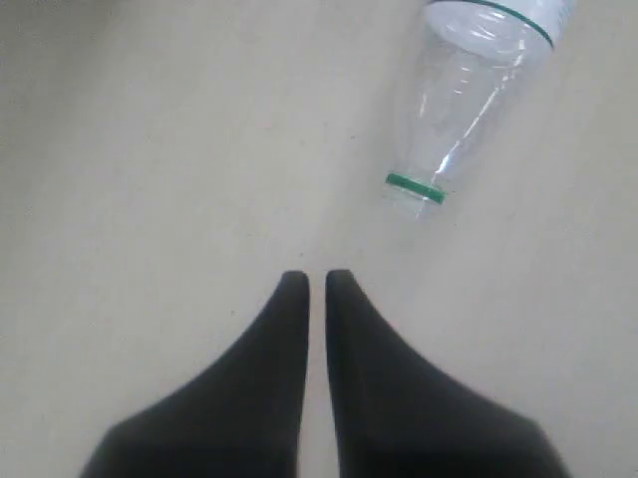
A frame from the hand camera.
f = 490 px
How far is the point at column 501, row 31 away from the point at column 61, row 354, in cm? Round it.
About 32 cm.
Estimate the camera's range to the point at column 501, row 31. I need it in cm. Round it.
It's 28 cm away.
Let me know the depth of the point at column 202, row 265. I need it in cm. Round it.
Close to 29 cm.
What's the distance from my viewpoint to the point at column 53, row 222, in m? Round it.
Somewhere near 0.31 m.
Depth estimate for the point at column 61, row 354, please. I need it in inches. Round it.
Roughly 12 in from the viewpoint.
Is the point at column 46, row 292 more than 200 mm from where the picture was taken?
yes
